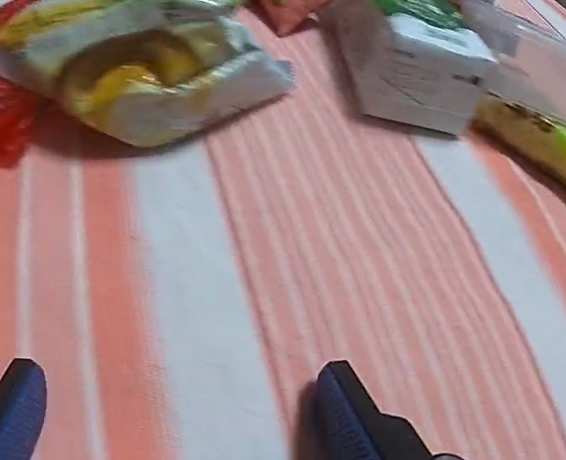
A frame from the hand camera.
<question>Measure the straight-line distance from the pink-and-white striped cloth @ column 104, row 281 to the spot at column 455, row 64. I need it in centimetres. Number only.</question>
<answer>15.0</answer>
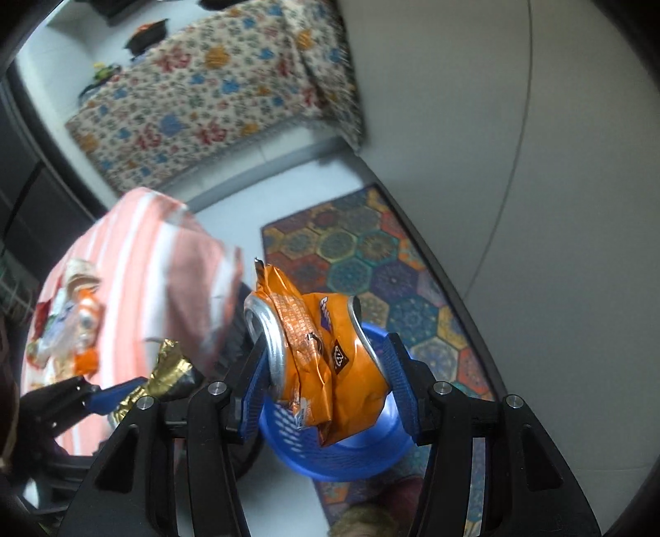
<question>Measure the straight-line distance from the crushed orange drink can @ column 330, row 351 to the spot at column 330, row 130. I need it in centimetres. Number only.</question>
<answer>112.9</answer>
